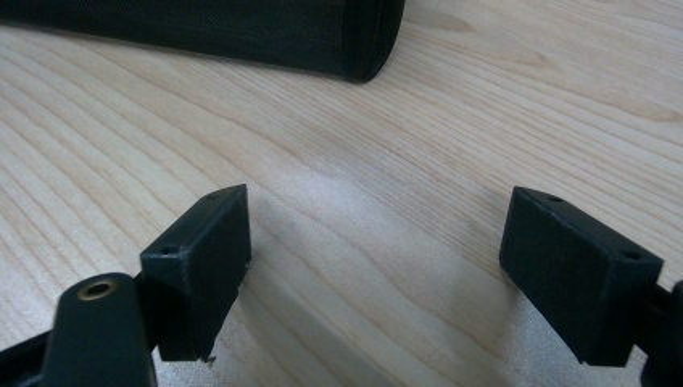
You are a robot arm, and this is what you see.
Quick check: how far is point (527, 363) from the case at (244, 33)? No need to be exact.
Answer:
Approximately 14 cm
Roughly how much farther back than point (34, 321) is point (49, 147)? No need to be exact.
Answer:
Approximately 3 cm
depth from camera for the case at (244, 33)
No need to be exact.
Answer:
Approximately 12 cm
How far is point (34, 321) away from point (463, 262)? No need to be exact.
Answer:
Approximately 12 cm
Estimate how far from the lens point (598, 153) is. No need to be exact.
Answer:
Approximately 12 cm
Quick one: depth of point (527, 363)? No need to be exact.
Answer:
Approximately 9 cm
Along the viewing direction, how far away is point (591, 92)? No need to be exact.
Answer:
Approximately 13 cm
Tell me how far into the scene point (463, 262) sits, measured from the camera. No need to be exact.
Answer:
Approximately 10 cm
